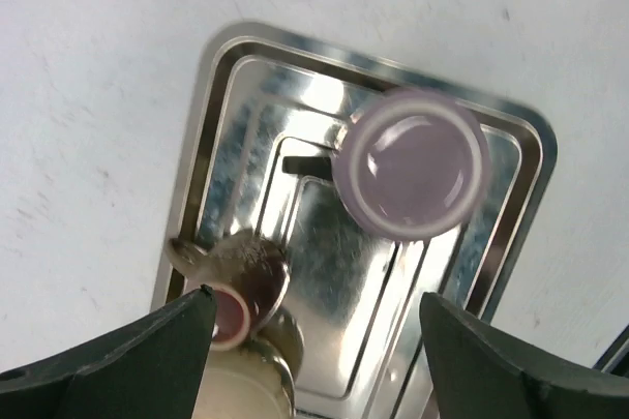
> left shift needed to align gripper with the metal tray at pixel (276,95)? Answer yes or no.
yes
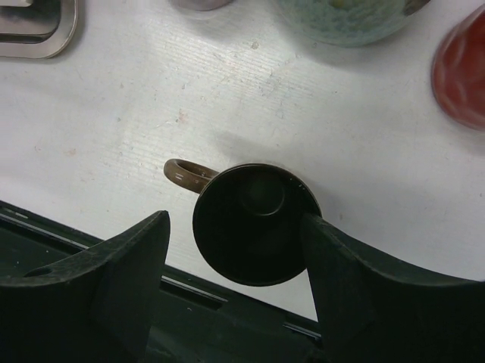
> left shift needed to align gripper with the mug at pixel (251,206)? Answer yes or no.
no
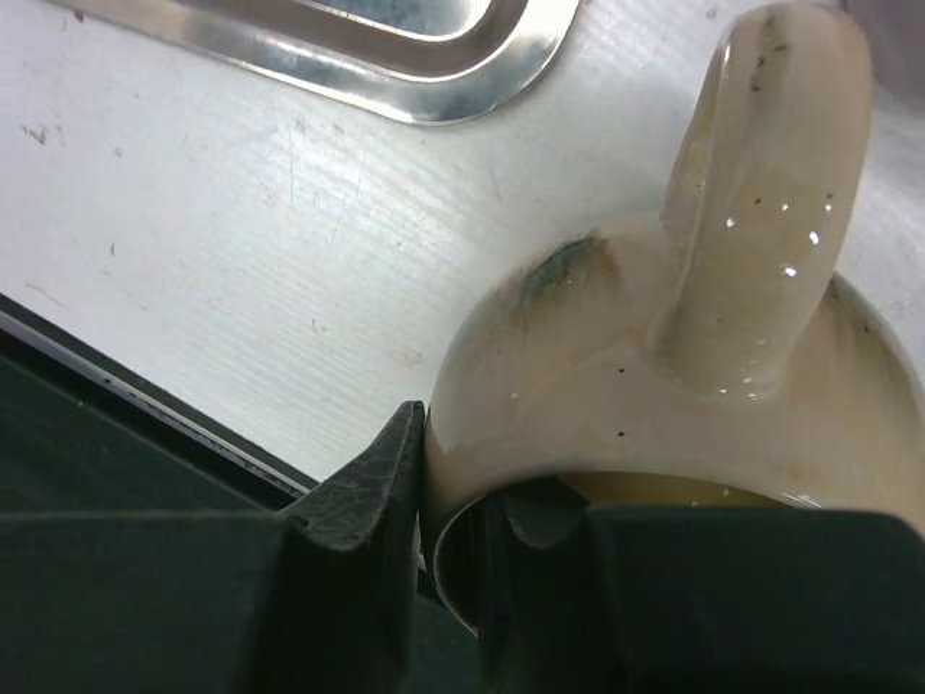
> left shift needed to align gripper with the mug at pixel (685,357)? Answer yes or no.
no
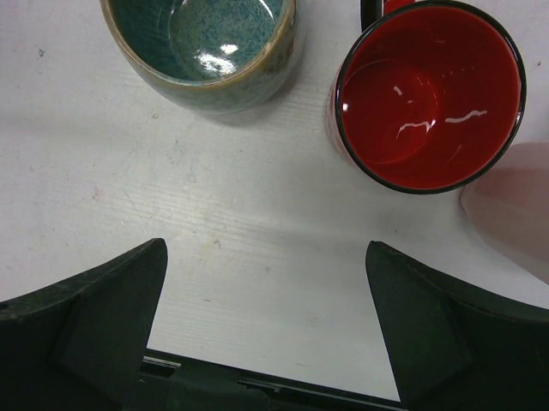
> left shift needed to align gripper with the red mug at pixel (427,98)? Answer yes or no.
no
